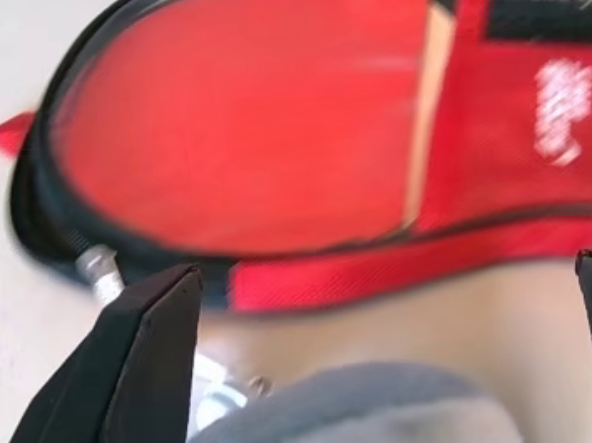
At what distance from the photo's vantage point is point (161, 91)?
27.0 centimetres

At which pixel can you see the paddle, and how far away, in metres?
[243,106], 0.259 metres

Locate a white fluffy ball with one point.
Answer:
(360, 423)

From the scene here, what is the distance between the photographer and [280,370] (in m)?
0.205

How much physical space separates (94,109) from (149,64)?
0.030 m

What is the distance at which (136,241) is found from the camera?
0.741 feet

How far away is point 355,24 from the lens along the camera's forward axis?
27.5 centimetres

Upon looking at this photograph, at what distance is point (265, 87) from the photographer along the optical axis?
0.262 meters

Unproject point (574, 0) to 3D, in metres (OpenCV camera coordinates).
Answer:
(0.108, -0.085, 0.252)

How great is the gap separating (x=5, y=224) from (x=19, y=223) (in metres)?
0.010

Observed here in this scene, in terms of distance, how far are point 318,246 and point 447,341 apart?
51 mm

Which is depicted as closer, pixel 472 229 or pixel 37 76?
pixel 472 229

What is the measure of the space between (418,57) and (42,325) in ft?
0.552

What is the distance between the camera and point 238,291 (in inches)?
8.02

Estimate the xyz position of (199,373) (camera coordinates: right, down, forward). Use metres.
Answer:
(-0.030, 0.048, 0.209)

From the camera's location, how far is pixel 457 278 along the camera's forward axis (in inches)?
8.25

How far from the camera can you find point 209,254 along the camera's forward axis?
21.5cm
